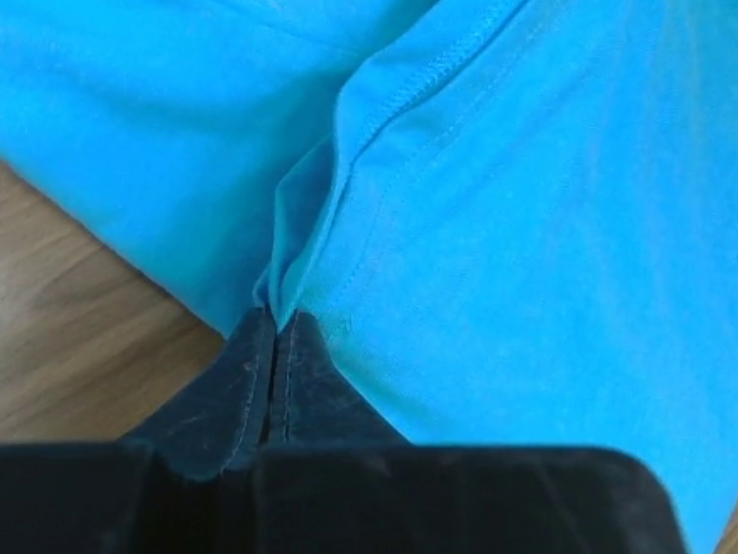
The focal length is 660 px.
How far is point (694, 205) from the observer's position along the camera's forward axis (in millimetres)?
239

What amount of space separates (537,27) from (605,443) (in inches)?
5.25

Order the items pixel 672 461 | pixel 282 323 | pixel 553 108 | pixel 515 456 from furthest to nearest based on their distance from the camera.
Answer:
pixel 672 461 → pixel 553 108 → pixel 282 323 → pixel 515 456

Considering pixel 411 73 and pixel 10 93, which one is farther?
pixel 411 73

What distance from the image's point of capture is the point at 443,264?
0.192 metres

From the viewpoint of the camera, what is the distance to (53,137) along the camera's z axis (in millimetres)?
153

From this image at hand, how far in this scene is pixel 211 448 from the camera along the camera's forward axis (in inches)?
2.86

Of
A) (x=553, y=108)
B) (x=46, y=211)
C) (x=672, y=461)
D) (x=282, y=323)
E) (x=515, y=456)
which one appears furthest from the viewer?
(x=672, y=461)

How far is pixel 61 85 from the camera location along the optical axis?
151 mm

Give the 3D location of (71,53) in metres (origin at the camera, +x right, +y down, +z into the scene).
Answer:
(-0.071, -0.054, 0.150)

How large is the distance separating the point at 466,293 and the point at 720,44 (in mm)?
137

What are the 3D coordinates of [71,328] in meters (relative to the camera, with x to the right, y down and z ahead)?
(-0.076, 0.013, 0.162)

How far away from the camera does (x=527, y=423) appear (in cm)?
21.0

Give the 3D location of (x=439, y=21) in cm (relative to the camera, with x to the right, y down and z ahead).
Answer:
(1.9, -7.0, 18.1)

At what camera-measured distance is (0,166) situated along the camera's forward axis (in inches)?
6.07

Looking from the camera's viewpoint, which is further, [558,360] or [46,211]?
[558,360]

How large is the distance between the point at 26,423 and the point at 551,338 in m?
0.153

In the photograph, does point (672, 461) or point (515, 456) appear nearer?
point (515, 456)

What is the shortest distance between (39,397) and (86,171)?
0.190 ft

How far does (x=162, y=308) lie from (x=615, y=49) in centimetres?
16.1

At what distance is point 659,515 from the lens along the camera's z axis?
1.33 inches

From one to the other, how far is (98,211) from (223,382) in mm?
83

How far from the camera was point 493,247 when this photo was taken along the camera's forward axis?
0.656 ft
